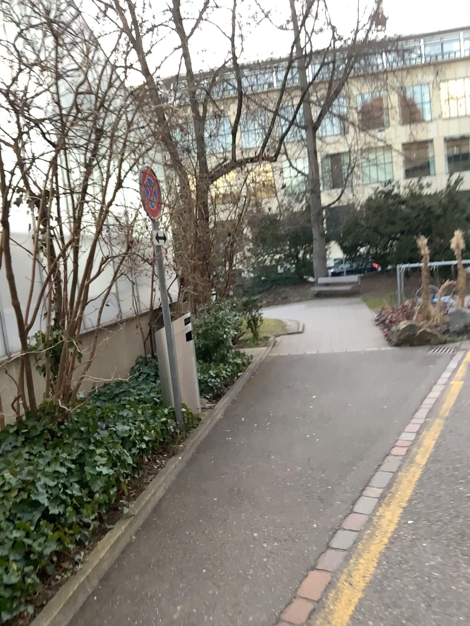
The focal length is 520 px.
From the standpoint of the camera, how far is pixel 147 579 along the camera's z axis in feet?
8.43

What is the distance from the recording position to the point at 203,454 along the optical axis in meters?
4.18

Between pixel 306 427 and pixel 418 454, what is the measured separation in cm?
107

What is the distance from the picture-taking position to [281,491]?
3.40m

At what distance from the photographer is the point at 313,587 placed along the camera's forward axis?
7.85 feet

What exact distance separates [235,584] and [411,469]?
5.39 feet

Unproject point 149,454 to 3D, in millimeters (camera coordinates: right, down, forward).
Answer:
(-631, 1110, 3873)

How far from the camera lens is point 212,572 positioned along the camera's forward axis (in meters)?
2.58

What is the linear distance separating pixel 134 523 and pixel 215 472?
0.91 metres

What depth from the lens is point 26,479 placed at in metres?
2.91

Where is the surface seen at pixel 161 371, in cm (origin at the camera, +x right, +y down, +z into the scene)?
(-65, 59, 464)

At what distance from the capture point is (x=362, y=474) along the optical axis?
11.7ft

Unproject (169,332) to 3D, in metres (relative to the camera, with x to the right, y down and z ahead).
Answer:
(-0.59, 0.24, 4.72)

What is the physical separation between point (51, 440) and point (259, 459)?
1533 millimetres

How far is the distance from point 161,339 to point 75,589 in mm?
2488

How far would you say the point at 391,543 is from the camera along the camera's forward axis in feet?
8.84

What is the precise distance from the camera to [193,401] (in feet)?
15.5
